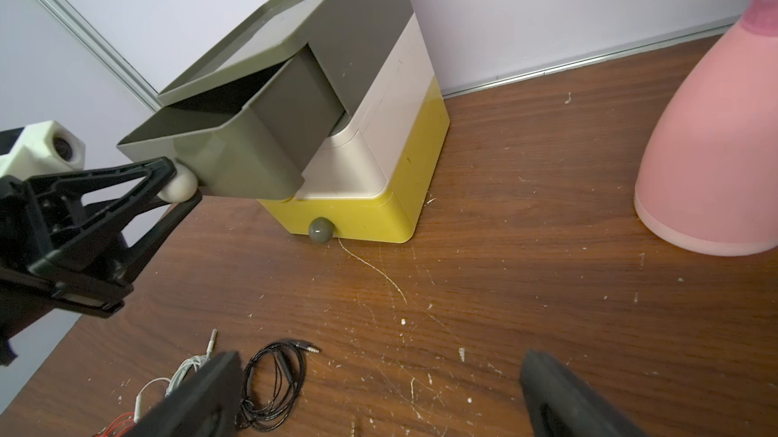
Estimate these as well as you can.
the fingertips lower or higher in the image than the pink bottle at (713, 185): lower
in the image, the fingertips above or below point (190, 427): above
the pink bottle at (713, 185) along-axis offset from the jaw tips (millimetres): 103
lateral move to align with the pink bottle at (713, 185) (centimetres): right by 20.2
